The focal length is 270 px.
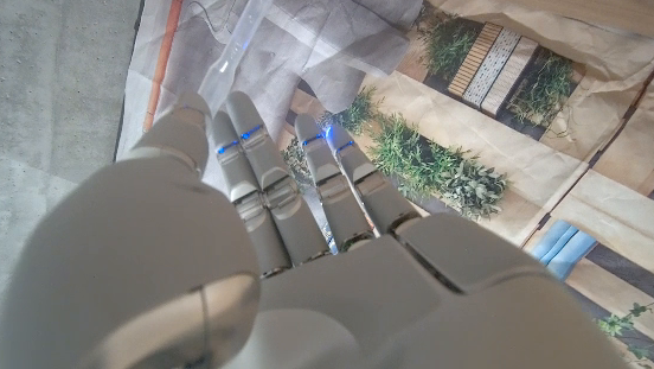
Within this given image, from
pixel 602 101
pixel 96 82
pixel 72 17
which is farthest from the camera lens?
pixel 96 82

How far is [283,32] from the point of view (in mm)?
606

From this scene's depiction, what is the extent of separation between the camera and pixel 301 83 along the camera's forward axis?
0.632 metres

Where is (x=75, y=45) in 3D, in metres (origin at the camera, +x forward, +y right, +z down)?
(0.680, -0.680, -0.344)

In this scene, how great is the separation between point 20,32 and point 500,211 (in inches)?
42.82

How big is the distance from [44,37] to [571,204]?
3.801 ft

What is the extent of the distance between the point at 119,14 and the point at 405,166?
2.923 feet

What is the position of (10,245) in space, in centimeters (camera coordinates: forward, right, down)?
(72.6, -94.1, 16.5)

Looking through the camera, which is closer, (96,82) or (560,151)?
(560,151)

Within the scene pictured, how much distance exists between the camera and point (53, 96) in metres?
0.684

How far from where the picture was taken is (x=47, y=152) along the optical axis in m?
0.719

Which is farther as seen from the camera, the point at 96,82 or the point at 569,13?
the point at 96,82

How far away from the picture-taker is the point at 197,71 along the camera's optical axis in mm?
701

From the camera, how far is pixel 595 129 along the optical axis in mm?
427

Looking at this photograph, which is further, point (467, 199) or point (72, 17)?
point (72, 17)

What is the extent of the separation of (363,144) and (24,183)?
3.097 feet

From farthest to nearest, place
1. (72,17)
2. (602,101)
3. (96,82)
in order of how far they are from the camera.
(96,82), (72,17), (602,101)

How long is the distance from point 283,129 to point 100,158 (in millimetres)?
693

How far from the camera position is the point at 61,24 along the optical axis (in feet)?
2.100

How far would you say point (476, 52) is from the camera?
474 mm

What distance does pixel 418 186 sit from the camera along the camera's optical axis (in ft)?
1.734

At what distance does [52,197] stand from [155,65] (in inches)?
19.77

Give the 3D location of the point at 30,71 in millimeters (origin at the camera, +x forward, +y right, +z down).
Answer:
(624, -744, -259)
